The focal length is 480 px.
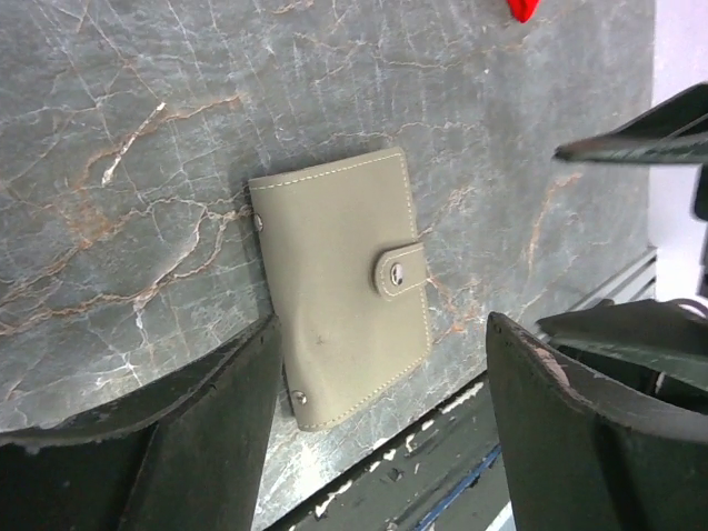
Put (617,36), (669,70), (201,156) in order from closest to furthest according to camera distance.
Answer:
(201,156) < (617,36) < (669,70)

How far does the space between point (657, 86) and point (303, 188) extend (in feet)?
1.92

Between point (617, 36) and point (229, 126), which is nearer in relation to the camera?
point (229, 126)

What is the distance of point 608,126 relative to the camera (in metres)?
0.45

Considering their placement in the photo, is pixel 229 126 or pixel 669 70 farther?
pixel 669 70

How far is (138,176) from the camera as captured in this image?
0.16 meters

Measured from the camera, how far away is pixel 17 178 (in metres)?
0.13

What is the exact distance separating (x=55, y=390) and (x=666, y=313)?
23.8 centimetres

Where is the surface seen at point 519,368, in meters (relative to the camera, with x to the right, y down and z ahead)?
(0.039, 0.024, 0.109)

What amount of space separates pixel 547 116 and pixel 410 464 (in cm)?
26.8

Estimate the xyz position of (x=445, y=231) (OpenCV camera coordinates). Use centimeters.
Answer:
(5.3, -1.9, 27.4)

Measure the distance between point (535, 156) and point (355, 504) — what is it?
26.3 cm

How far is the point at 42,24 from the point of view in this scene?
13.5cm

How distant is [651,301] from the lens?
0.22m

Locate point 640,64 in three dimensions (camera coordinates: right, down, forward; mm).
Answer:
(318, -223, 509)

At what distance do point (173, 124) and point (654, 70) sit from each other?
0.60 meters

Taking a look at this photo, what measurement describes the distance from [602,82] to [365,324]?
37.6cm

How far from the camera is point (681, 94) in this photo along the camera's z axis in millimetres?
189

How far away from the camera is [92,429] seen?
0.231 ft

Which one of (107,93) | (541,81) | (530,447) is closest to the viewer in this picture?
(530,447)

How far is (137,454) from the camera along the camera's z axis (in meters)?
0.07

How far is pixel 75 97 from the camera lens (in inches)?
5.59

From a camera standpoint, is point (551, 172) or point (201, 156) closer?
point (201, 156)
